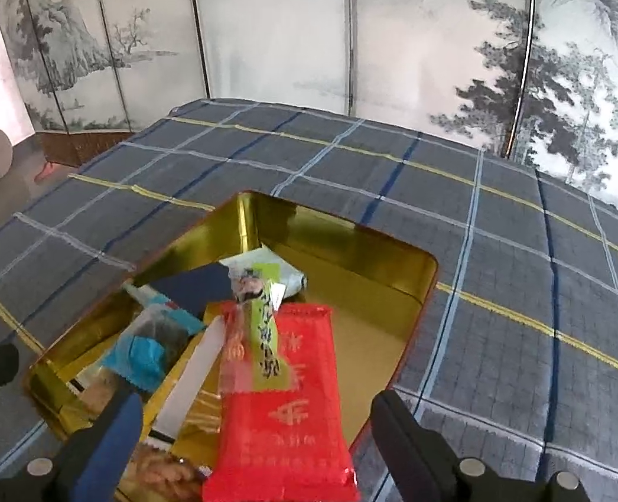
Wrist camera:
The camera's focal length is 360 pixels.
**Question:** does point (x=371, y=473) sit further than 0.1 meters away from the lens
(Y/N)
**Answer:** Y

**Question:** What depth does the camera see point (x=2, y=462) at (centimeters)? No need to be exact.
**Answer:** Estimated at 14 centimeters.

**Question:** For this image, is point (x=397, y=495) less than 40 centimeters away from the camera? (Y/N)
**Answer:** Y

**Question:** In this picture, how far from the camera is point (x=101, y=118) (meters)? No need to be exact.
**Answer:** It's about 1.45 meters away.

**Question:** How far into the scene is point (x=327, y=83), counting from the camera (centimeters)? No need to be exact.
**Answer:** I'd estimate 105 centimeters.

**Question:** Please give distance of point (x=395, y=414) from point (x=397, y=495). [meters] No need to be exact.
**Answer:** roughly 0.12 meters

